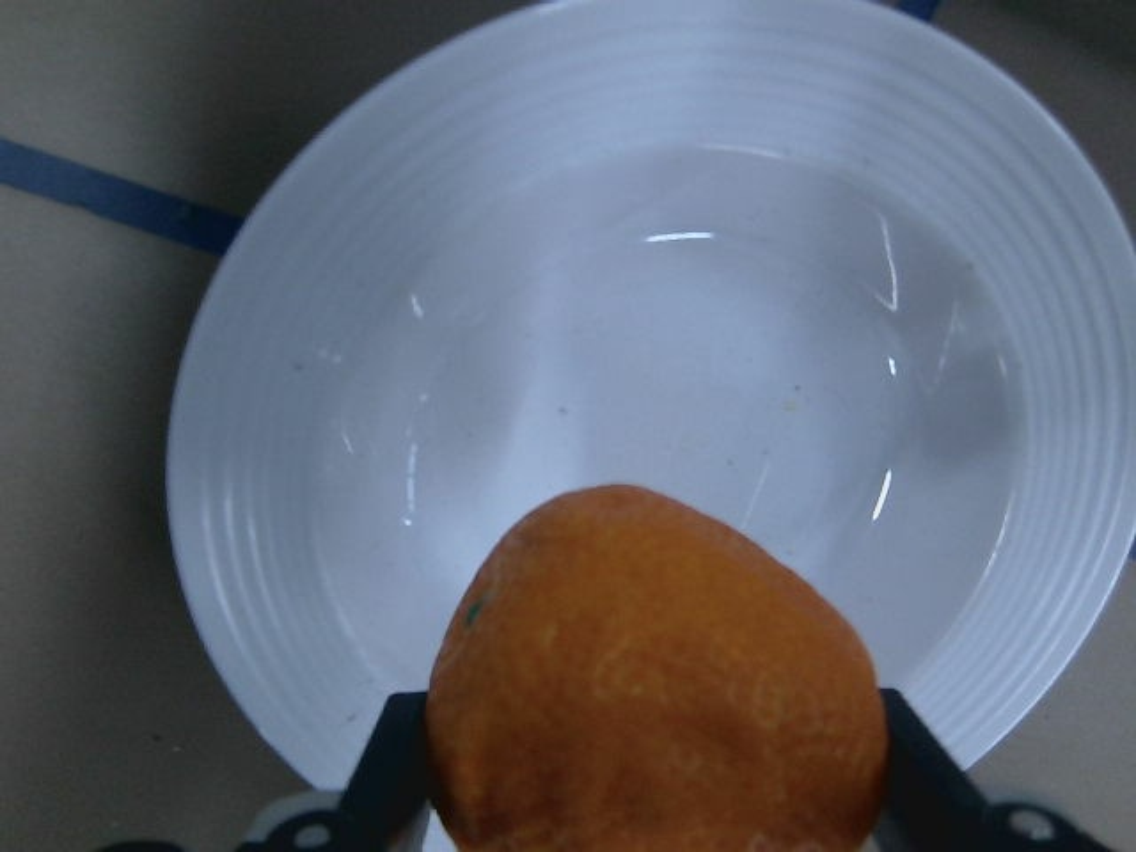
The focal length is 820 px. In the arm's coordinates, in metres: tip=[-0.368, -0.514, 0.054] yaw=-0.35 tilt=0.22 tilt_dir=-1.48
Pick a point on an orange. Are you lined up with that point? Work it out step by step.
Orange: at (648, 691)
Where the gripper would land: (599, 579)
Error right in the image ≈ -0.003 m
Error up in the image ≈ 0.029 m (measured in the arm's xy plane; from this camera angle, the point appears below the landing spot)
Image right, in the arm's axes = (cos(yaw), sin(yaw)) = (cos(-0.35), sin(-0.35)) = (0.939, -0.343)
Image up, in the arm's axes = (-sin(yaw), cos(yaw)) = (0.343, 0.939)
Move = error right × image right + error up × image up = -0.003 × (0.939, -0.343) + 0.029 × (0.343, 0.939) = (0.007, 0.028) m
New position = tip + move = (-0.368, -0.514) + (0.007, 0.028) = (-0.361, -0.486) m
Distance to move = √(0.007² + 0.028²) = 0.029 m
Lined up (within 0.02 m)? 0.029 ≥ 0.02, so no
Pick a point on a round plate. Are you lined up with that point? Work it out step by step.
Round plate: at (764, 261)
Where the gripper would land: (599, 579)
Error right in the image ≈ 0.037 m
Error up in the image ≈ 0.083 m
Image right, in the arm's axes = (cos(yaw), sin(yaw)) = (cos(-0.35), sin(-0.35)) = (0.939, -0.343)
Image up, in the arm's axes = (-sin(yaw), cos(yaw)) = (0.343, 0.939)
Move = error right × image right + error up × image up = 0.037 × (0.939, -0.343) + 0.083 × (0.343, 0.939) = (0.063, 0.065) m
New position = tip + move = (-0.368, -0.514) + (0.063, 0.065) = (-0.305, -0.449) m
Distance to move = √(0.063² + 0.065²) = 0.091 m
Lined up (within 0.02 m)? 0.091 ≥ 0.02, so no
